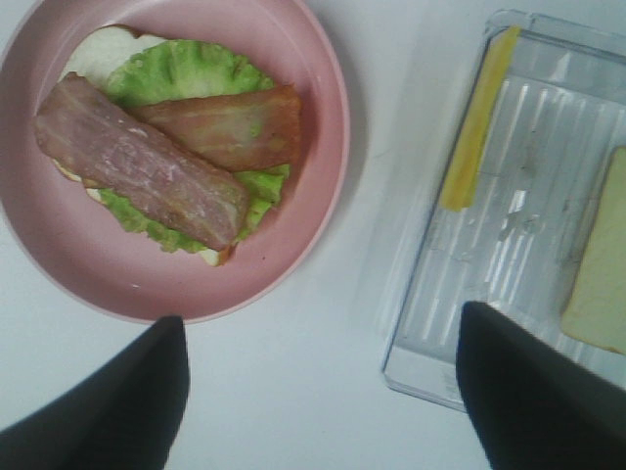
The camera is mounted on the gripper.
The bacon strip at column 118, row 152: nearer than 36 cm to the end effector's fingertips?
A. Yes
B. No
A
